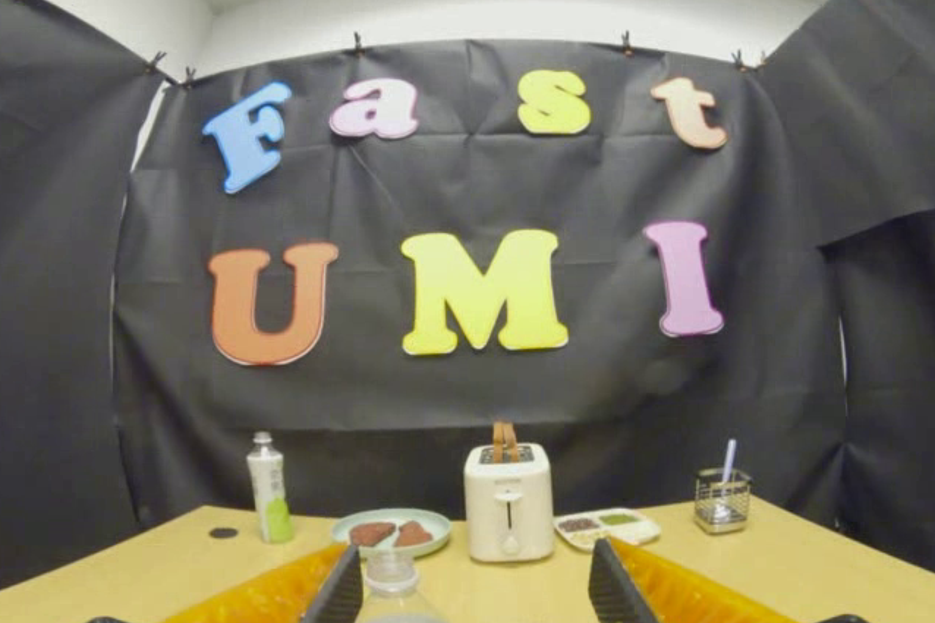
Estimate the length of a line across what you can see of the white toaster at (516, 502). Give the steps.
Real span ~ 11.3 cm
Edge pixels: (465, 502), (551, 502)
Span in the image = 551 - 465 = 86 px
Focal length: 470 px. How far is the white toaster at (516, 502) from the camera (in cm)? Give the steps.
Depth = focal length * real span / span in the image = 470 * 11.3 / 86 = 61.8 cm
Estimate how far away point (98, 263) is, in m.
0.796
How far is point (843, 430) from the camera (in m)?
0.895
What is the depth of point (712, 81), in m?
1.042
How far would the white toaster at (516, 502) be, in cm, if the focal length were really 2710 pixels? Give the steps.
Depth = focal length * real span / span in the image = 2710 * 11.3 / 86 = 356.1 cm
